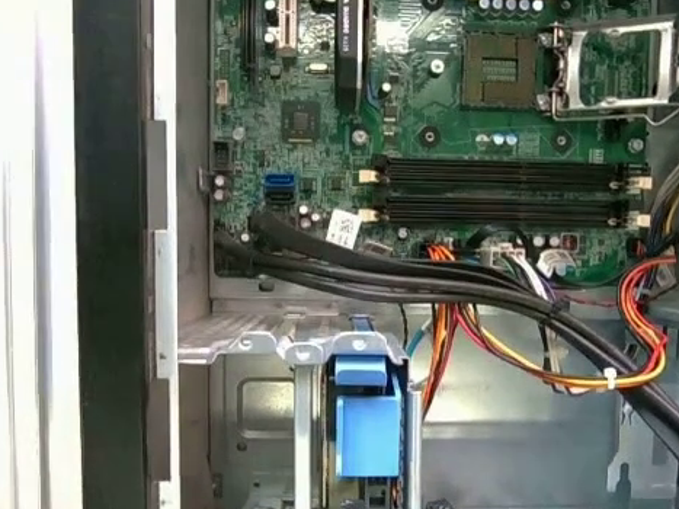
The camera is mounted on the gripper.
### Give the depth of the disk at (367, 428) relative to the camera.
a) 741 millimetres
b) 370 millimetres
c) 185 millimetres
c

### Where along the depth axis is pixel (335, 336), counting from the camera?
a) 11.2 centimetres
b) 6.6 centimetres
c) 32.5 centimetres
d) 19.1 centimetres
d

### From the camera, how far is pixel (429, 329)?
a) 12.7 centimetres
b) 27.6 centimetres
b

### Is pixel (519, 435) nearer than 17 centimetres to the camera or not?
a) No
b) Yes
a

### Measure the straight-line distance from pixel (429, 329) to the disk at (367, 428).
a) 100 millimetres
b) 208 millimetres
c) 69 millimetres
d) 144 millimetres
a

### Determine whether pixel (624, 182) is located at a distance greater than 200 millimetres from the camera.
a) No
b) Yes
b

